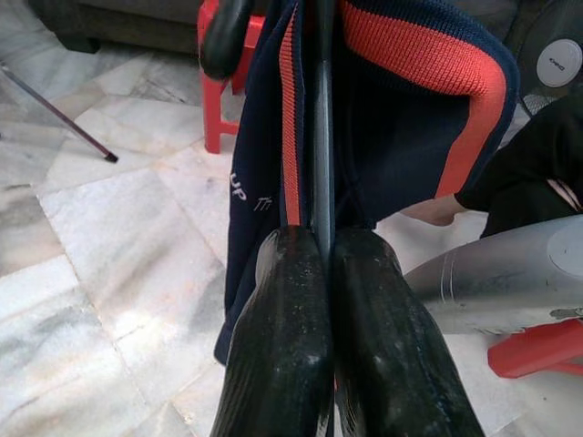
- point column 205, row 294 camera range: 919 millimetres
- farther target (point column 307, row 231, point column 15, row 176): point column 15, row 176
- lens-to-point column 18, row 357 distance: 816 millimetres
